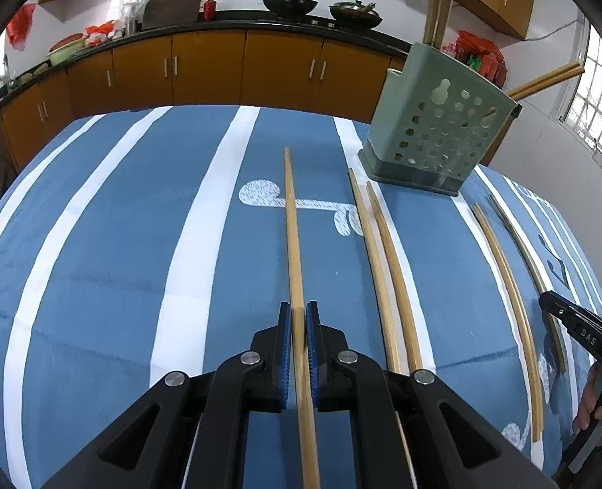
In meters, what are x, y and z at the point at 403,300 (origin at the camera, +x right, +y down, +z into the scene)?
(0.065, 0.036, 0.145)

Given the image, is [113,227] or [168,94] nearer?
[113,227]

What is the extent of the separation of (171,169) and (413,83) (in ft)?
0.716

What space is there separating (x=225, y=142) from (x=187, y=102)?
47.43 inches

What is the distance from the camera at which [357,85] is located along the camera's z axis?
111.3 cm

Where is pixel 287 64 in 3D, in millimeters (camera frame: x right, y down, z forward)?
(-66, -907, 998)

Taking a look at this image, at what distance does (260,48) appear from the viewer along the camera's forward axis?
0.914 meters

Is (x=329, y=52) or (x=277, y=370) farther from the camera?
(x=329, y=52)

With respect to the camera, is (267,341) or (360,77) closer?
(267,341)

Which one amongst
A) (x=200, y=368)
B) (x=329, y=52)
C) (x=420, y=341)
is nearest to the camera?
(x=200, y=368)

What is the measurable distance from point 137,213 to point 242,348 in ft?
0.415

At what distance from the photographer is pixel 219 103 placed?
112.4cm

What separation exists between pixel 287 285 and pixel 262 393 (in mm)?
81

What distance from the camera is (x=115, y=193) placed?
0.163 m

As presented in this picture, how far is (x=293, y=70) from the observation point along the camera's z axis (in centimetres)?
103.0

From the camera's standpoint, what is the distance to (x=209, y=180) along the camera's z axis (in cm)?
18.9

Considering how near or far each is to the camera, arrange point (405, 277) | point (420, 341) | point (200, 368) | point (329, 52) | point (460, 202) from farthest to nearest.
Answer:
point (329, 52) > point (460, 202) > point (405, 277) > point (420, 341) > point (200, 368)

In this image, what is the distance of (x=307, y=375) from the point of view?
0.108 metres

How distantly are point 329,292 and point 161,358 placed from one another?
0.102 m

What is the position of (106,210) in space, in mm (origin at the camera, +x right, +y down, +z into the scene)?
(-155, -28, 150)

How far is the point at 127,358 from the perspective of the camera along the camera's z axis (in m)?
0.094

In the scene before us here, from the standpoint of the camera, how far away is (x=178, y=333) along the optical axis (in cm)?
11.1

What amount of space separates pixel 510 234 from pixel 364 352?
281 mm
